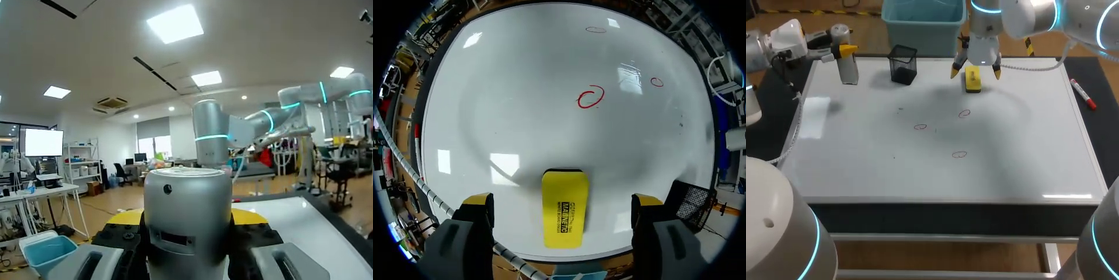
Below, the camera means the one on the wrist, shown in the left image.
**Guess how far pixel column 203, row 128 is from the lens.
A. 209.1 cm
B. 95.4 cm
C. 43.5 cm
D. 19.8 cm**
C

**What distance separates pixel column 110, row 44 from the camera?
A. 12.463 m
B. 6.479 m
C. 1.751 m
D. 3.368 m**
C

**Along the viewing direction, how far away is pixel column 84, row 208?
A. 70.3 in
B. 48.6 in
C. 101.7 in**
C

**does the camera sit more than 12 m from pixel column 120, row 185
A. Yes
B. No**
B

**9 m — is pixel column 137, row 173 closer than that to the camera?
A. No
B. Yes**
B

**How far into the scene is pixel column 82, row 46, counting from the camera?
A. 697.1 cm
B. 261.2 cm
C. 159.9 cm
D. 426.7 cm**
C

